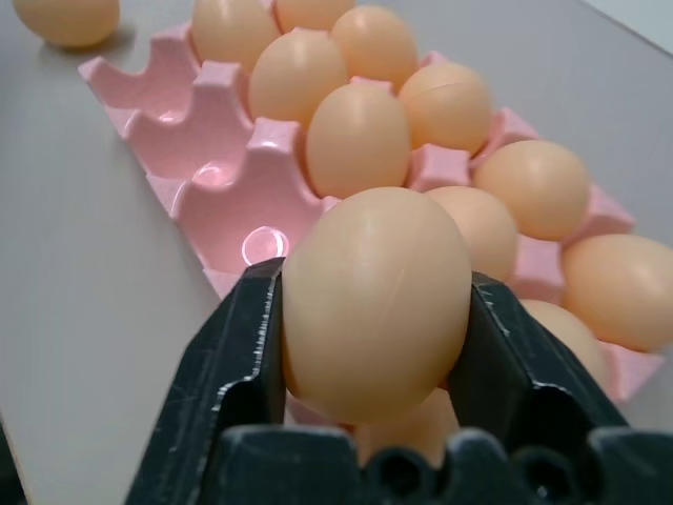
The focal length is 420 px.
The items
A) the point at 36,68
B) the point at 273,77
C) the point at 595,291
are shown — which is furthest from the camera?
the point at 36,68

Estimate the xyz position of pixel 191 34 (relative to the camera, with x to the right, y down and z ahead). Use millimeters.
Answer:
(-65, -101, 192)

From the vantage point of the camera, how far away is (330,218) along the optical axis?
80 millimetres

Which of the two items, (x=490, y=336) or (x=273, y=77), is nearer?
(x=490, y=336)

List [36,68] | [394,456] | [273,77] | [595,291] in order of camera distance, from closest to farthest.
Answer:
[394,456]
[595,291]
[273,77]
[36,68]

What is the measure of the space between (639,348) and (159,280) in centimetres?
17.0

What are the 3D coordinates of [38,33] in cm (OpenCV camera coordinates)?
(-14.9, -11.1, 21.1)

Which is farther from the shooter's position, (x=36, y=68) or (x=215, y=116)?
(x=36, y=68)

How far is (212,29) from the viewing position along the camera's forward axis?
0.606 ft

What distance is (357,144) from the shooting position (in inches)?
5.61

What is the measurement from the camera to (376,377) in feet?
0.228

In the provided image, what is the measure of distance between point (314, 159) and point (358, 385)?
96 millimetres

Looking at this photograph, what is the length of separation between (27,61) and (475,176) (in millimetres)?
244

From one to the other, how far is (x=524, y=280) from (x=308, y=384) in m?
0.093

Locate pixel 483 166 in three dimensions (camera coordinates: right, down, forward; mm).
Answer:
(56, -31, 152)

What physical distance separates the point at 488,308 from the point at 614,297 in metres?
0.084

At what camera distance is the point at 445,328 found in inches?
2.85

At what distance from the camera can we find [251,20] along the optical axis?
0.191 m

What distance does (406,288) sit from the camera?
0.070m

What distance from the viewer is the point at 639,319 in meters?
0.128

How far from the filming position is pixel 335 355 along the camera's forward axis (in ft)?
0.226

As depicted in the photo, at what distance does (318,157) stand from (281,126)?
22mm

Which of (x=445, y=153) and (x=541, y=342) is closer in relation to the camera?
(x=541, y=342)
